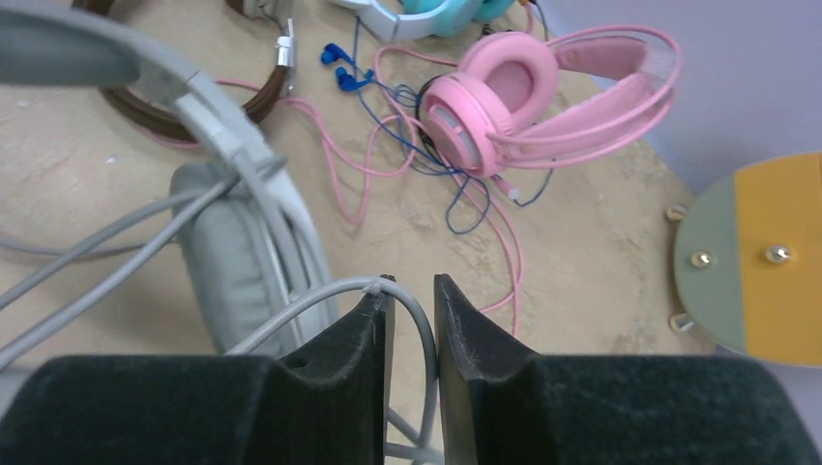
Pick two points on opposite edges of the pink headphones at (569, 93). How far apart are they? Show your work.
Physical size: about 20.0 cm
Endpoints: (424, 114), (675, 79)
Size in pixels = sqrt((675 - 424)^2 + (114 - 79)^2) = 253 px
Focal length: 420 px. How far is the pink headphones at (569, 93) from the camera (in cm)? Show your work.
Depth = focal length * physical size / size in pixels = 420 * 20.0 / 253 = 33.2 cm
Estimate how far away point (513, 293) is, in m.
0.455
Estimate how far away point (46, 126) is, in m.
0.298
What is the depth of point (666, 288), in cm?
57.6
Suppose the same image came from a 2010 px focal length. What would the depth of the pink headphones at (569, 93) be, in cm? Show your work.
Depth = focal length * physical size / size in pixels = 2010 * 20.0 / 253 = 158.9 cm
